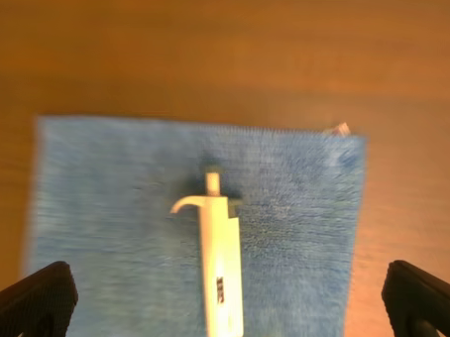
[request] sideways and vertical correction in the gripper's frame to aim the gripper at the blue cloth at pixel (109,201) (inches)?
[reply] Left 4.3 inches and down 3.3 inches
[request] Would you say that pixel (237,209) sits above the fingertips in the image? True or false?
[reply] True
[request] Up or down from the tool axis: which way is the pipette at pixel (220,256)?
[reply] Down
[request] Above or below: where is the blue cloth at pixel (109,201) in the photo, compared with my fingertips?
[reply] Above
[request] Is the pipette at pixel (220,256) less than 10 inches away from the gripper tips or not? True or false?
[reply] True
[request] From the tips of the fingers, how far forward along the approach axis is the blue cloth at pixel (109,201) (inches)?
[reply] Roughly 6.4 inches
